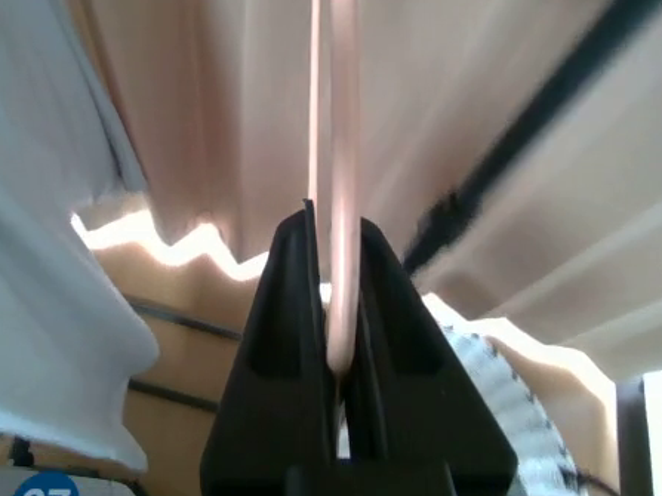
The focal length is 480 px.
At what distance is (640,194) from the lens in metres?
0.69

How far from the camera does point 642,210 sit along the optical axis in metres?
0.72

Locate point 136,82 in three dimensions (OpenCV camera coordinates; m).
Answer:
(-0.243, -0.208, 0.585)

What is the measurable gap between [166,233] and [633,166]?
815mm

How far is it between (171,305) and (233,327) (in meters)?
0.15

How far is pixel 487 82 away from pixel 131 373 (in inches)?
26.10

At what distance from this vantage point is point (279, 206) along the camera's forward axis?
0.86m

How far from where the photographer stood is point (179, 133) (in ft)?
2.36

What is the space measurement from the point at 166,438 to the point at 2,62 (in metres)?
0.81

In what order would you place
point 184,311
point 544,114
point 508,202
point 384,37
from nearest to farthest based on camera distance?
1. point 544,114
2. point 384,37
3. point 508,202
4. point 184,311

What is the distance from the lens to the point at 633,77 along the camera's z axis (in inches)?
20.66

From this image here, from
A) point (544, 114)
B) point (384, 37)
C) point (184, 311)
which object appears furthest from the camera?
point (184, 311)

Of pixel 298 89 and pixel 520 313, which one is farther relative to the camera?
pixel 520 313

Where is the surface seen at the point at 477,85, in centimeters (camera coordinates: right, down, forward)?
(16.0, -17.8, 53.9)

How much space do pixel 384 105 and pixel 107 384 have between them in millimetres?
517

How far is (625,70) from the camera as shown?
20.30 inches

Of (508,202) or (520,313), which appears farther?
(520,313)

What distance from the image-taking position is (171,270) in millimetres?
1081

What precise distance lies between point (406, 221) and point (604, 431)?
78.7cm

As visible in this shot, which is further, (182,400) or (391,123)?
(182,400)

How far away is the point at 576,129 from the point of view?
1.969ft

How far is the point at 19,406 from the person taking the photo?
37.8cm

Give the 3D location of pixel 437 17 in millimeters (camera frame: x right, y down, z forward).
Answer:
(102, -222, 470)
